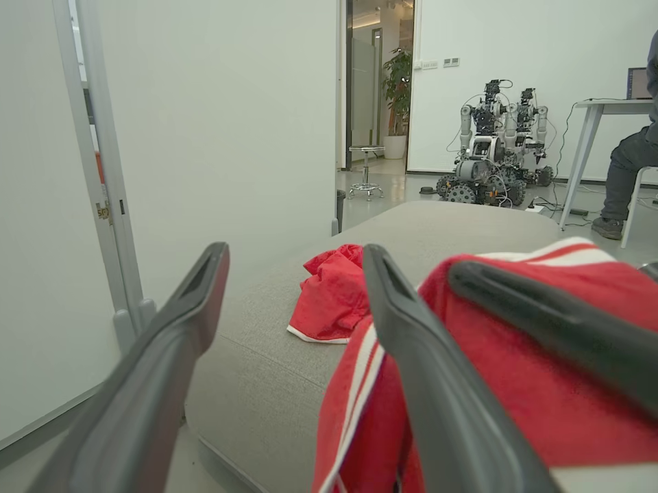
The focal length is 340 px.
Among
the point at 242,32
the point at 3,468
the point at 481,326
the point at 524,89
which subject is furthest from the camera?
the point at 524,89

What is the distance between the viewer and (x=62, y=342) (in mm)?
655

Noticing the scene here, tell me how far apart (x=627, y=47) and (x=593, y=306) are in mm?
4150

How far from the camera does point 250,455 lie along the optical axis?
496 mm

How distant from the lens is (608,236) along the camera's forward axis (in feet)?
6.925

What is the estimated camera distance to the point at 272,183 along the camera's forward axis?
1157 millimetres

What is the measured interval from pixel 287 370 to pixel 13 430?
637mm

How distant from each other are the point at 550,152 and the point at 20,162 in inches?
161.85

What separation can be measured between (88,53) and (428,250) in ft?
2.700

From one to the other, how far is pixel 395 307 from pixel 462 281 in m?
0.031

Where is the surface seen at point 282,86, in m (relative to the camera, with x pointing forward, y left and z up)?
(1.114, 0.155, 0.544)

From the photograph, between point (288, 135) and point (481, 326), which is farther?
point (288, 135)

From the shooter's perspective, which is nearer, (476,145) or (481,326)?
(481,326)

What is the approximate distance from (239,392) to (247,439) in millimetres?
73

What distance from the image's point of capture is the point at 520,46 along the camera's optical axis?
337.4 centimetres

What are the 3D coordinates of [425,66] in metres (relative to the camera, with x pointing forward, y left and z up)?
(3.902, -1.102, 2.061)

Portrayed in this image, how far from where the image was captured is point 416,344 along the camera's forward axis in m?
0.074

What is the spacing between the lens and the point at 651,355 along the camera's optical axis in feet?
0.278

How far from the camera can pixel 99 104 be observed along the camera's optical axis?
0.639 meters

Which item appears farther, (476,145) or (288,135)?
(476,145)

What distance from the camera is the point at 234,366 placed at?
1.635 feet

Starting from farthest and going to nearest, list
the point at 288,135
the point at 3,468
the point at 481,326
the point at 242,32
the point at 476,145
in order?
the point at 476,145 → the point at 288,135 → the point at 242,32 → the point at 3,468 → the point at 481,326

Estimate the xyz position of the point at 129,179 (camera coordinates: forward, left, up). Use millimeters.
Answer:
(725, 460, 157)
